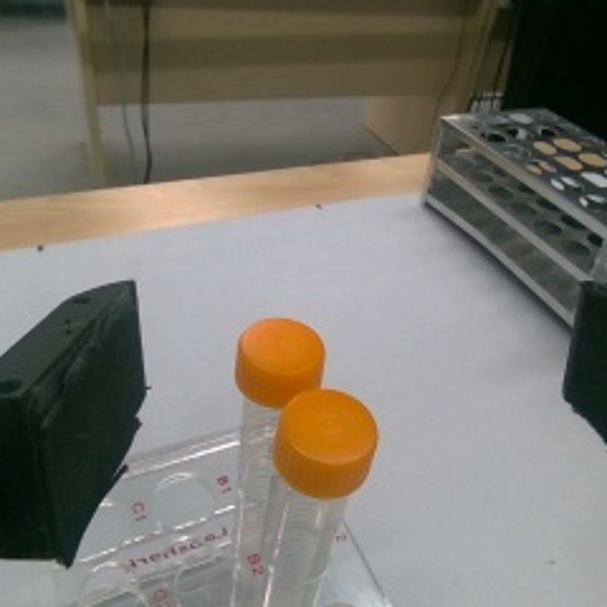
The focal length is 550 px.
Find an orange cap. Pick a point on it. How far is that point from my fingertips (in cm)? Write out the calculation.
Where the fingertips would meet: pixel (347, 313), depth ≈ 11.2 cm
Orange cap: pixel (327, 431), depth ≈ 11.1 cm
Ahead = object depth - fingertip depth = 11.1 - 11.2 = -0.1 cm
Right of the fingertips ≈ -0.4 cm
Down from the fingertips ≈ 2.4 cm
Distance = √(ahead² + right² + down²) = √((-0.1)² + (-0.4)² + 2.4²) = 2.4 cm
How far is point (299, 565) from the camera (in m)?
0.133
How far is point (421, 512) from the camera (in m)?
0.233
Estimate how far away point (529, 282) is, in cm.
34.9
